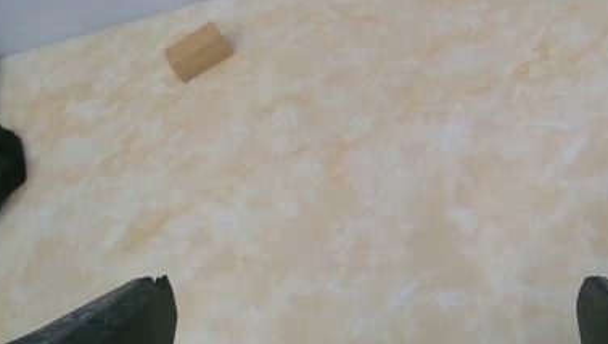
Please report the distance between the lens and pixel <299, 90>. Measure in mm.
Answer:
~571 millimeters.
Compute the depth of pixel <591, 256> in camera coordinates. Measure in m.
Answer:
~0.397 meters.
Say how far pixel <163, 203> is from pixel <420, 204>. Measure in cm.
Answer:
~21.1 centimeters.
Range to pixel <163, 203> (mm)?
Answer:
~561 millimeters.
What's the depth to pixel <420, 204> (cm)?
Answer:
~46.5 centimeters.
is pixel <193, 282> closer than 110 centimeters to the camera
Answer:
Yep.
